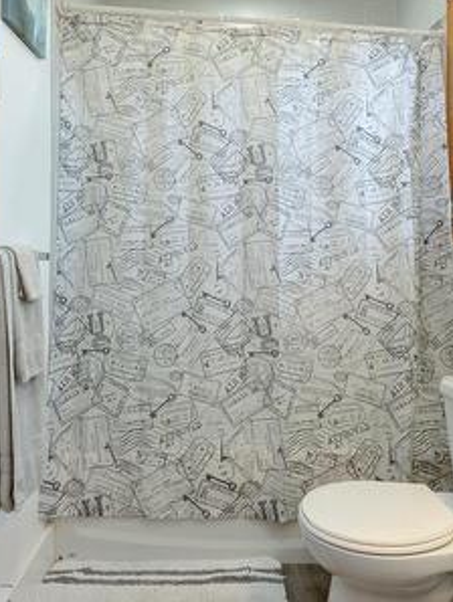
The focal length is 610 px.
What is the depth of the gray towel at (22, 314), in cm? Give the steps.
Edge pixels: (19, 246), (33, 379)
Physical span: about 34.8 cm
Span in pixels = sqrt((33 - 19)^2 + (379 - 246)^2) = 134 px
Depth = focal length * physical span / span in pixels = 610 * 34.8 / 134 = 158.4 cm
